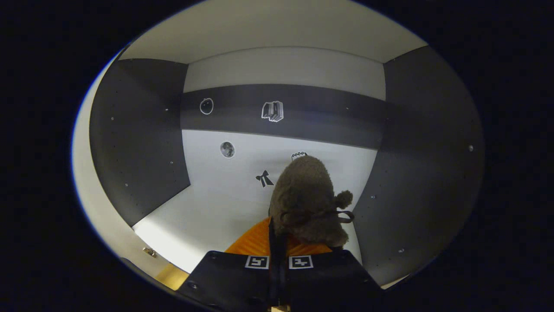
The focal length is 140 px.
- What's the z-distance of the cabinet shelf @ x=204, y=221 from the camera?
- 254 mm
- What is the distance between the camera and pixel x=214, y=237?
- 215 mm
- Judging from the image, how far is pixel x=226, y=154 from the cabinet shelf @ x=204, y=221?
- 190 mm
- Between pixel x=332, y=233 and pixel x=214, y=237, what's the distance?
- 239 mm
- Is it pixel x=190, y=203 or pixel x=345, y=73 that's closer to the camera?
- pixel x=345, y=73
- How far back from the lens is pixel x=226, y=154?
- 313 mm
- whats closer to the camera pixel x=367, y=144 or pixel x=332, y=233
- pixel x=332, y=233
